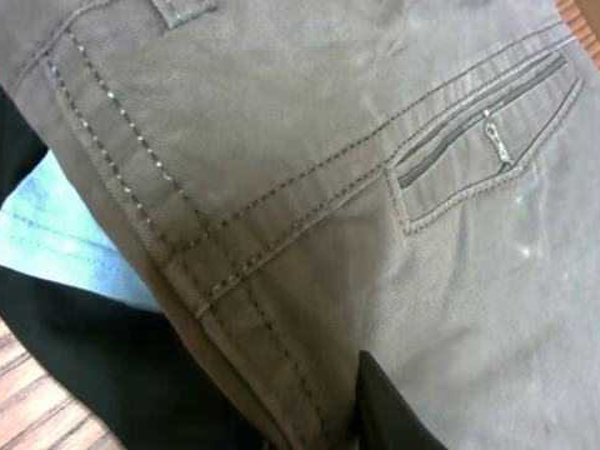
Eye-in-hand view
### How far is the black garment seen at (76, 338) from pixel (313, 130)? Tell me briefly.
110 mm or so.

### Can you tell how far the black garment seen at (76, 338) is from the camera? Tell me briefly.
Looks like 146 mm.

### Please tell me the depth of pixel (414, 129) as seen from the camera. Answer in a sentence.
Pixel (414, 129) sits about 158 mm away.

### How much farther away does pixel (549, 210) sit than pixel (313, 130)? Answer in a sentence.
I'd say 27 mm.

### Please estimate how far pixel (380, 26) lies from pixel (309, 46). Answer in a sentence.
They're about 35 mm apart.

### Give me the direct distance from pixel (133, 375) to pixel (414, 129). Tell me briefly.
Best guess: 140 mm.

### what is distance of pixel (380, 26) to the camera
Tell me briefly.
Roughly 161 mm from the viewpoint.

